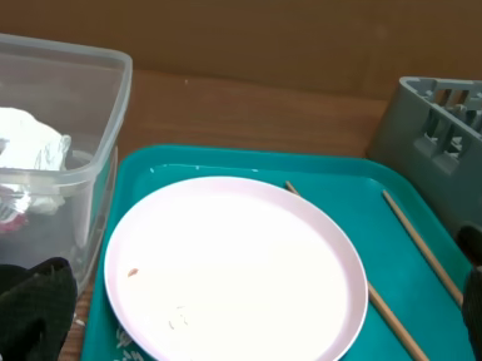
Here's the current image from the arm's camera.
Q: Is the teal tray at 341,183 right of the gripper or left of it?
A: right
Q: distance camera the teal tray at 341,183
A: 44.1 cm
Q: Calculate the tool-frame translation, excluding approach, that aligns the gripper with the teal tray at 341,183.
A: right 7.5 cm and down 16.7 cm
